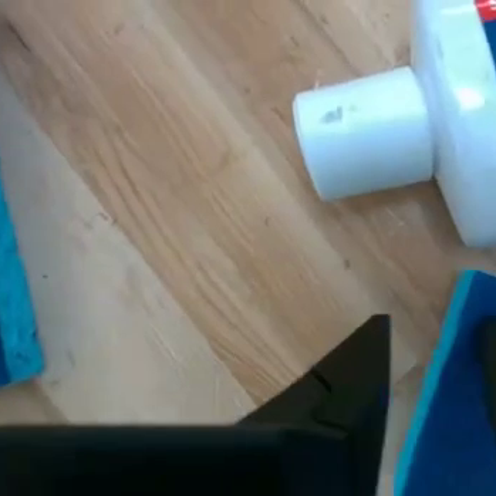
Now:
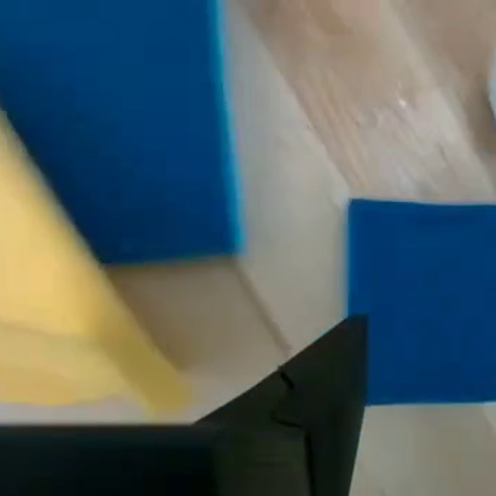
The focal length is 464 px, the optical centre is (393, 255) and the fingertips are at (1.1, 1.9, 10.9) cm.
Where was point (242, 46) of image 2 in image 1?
[9, 127]
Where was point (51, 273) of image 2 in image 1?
out of view
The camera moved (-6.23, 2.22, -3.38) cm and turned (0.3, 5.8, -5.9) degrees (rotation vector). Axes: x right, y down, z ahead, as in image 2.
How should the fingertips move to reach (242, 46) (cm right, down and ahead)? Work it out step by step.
In image 1: (9, 127)
Lens distortion: small
Corrected for the turn = (9, 127) rotated by (-0.3, -5.8, 5.9) degrees = (-60, 73)
Shift in x = -60 − 242 = -302 px
Pixels from centre = -60 − 393 = -453 px
Depth = (focal length × move right − pixels from centre × move ahead) ÷ shift = (464 × (-6.23) − (-453) × (-3.38)) ÷ (-302) = (-2890.72 − 1531.14) ÷ (-302) = -4421.86 ÷ (-302) = 14.6 cm
Right of the camera = (x − centre x) × depth ÷ focal length = (242 − 393) × 14.6 ÷ 464 = -4.8 cm
Down from the camera = (y − centre y) × depth ÷ focal length = (46 − 255) × 14.6 ÷ 464 = -6.6 cm
Offset = (right, down, depth) − fingertips = (-4.8, -6.6, 14.6) − (1.1, 1.9, 10.9) = (-5.9, -8.5, 3.7) cm
Is that point where the fingertips would close? no
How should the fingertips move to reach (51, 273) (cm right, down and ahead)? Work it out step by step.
In image 1: out of view, so can't triangulate
Depth by eye ≈ 10.8 cm
Right of the camera = (x − centre x) × depth ÷ focal length = (51 − 393) × 10.8 ÷ 464 = -8.0 cm
Down from the camera = (y − centre y) × depth ÷ focal length = (273 − 255) × 10.8 ÷ 464 = 0.4 cm
Offset = (right, down, depth) − fingertips = (-8.0, 0.4, 10.8) − (1.1, 1.9, 10.9) = (-9.1, -1.5, -0.1) cm
Is that point where the fingertips would close? no
